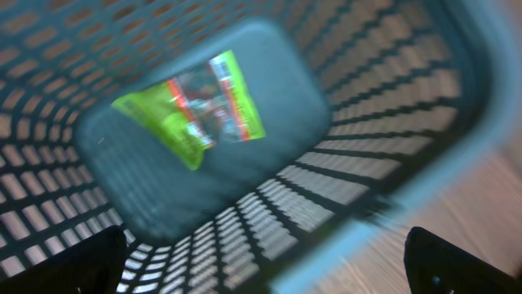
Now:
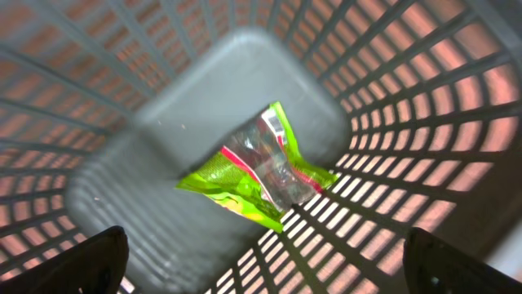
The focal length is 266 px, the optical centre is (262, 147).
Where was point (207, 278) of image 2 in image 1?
[187, 228]
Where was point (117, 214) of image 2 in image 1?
[117, 158]
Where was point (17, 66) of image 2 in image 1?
[77, 0]
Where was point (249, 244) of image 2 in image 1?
[230, 203]
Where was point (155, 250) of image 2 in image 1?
[145, 196]
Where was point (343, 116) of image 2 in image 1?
[329, 108]
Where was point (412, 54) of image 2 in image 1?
[388, 54]
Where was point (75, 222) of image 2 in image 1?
[79, 157]
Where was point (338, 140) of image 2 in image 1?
[322, 128]
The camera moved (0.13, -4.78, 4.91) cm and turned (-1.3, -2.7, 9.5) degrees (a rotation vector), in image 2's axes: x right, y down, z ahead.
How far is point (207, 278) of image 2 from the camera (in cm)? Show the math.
Match in image 1: (187, 228)
Lens distortion: small
Without the rotation = (187, 228) rotated by (1.3, 2.7, -9.5) degrees = (214, 231)
Shift in y = 231 − 278 = -47 px
Pixels from centre = 231 − 147 = 84 px
Depth = (focal length × move down − pixels from centre × move ahead) / shift = (266 × (-4.78) − 84 × 4.91) / (-47) = (-1271.48 − 412.44) / (-47) = -1683.92 / (-47) = 35.8 cm
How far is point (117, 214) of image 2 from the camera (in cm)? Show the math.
Match in image 1: (117, 158)
Lens distortion: small
Without the rotation = (117, 158) rotated by (1.3, 2.7, -9.5) degrees = (136, 174)
Shift in y = 174 − 214 = -40 px
Pixels from centre = 174 − 147 = 27 px
Depth = (focal length × move down − pixels from centre × move ahead) / shift = (266 × (-4.78) − 27 × 4.91) / (-40) = (-1271.48 − 132.57) / (-40) = -1404.05 / (-40) = 35.1 cm
